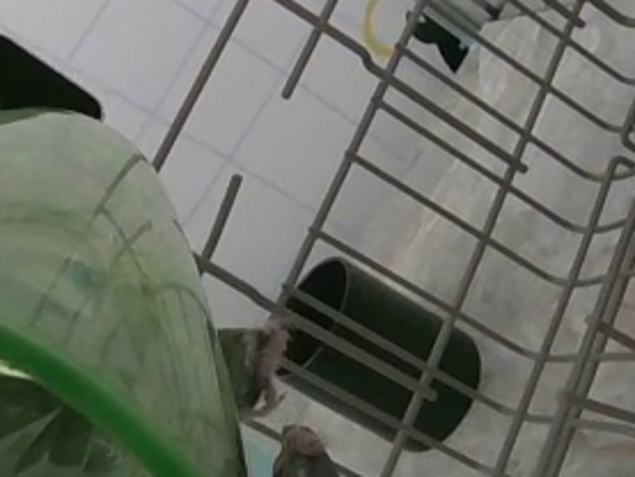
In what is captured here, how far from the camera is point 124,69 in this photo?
0.739 metres

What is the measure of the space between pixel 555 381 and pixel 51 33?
0.478m

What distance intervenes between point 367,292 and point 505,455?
12.2cm

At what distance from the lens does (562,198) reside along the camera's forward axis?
558 millimetres

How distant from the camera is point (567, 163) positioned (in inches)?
20.46

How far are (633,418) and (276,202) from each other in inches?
18.01

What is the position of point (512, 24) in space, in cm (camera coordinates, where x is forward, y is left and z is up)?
(74.0, -15.9, 17.6)

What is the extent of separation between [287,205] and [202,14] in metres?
0.183

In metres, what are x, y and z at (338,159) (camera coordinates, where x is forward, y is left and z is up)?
(0.814, -0.017, 0.072)

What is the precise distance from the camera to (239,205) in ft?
2.587

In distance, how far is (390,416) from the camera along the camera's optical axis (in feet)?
1.684

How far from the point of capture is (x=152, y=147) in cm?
75.7

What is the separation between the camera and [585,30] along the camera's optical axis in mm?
632

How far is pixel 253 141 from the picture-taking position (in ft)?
2.577

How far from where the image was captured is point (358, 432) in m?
0.613

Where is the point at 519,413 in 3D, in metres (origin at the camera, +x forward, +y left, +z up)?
(0.437, -0.092, -0.080)

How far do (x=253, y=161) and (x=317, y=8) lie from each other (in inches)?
5.88
